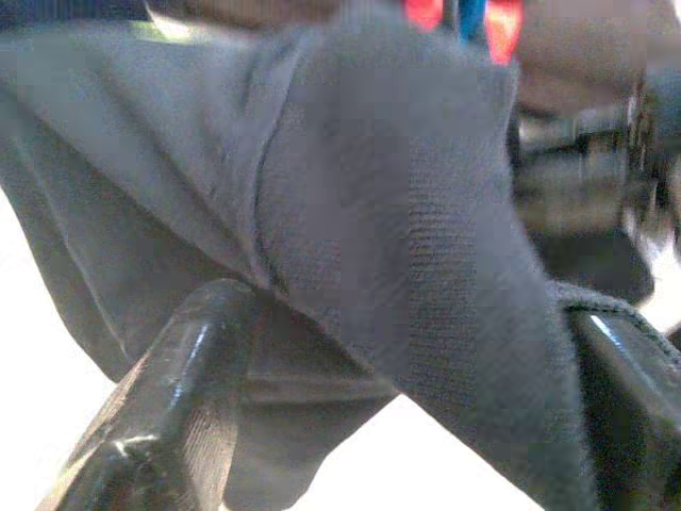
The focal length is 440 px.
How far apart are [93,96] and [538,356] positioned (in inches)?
4.67

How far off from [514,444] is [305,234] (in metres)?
0.047

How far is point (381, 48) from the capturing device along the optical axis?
7.5 cm

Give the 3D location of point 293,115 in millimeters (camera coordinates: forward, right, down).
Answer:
(82, -10, -27)

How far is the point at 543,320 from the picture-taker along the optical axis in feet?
0.202

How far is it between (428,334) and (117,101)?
0.320ft

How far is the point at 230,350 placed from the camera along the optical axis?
72 millimetres

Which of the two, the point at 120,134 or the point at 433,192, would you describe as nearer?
the point at 433,192

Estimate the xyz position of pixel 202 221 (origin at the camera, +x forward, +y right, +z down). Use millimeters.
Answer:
(103, -34, -8)

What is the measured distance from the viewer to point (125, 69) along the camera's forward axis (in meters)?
0.108

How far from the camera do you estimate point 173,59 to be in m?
0.105

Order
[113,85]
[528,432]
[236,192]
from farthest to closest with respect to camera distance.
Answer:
[113,85]
[236,192]
[528,432]

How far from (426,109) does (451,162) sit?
11 millimetres

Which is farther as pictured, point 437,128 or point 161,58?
point 161,58

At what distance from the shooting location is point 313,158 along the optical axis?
0.259ft

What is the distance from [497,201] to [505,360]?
0.024 metres

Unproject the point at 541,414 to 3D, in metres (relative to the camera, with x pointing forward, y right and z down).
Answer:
(0.060, 0.027, 0.022)

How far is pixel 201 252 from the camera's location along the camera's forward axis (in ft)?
0.387

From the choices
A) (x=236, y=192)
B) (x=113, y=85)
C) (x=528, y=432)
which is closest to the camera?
(x=528, y=432)

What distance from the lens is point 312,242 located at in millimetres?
79

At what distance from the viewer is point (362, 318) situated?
0.072m

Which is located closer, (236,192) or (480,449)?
(480,449)

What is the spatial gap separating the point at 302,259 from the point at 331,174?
0.054 ft
